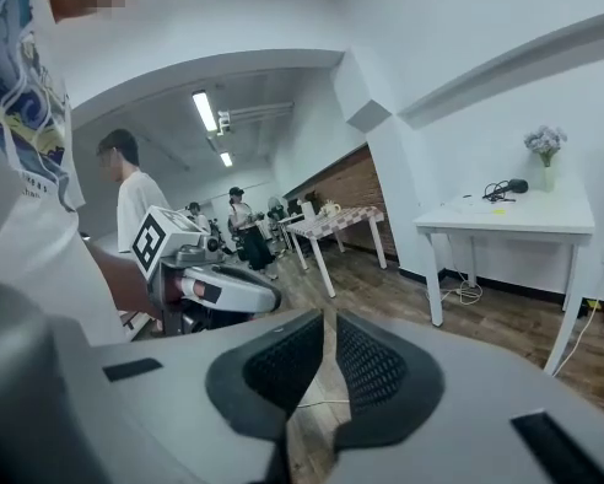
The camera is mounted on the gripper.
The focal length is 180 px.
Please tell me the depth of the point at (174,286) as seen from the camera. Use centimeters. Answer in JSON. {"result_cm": 22.4}
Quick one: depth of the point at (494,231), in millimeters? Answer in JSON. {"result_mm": 511}
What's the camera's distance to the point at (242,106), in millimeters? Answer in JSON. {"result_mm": 3211}
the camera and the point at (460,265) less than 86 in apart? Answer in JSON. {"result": true}
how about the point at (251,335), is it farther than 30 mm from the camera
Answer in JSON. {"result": true}
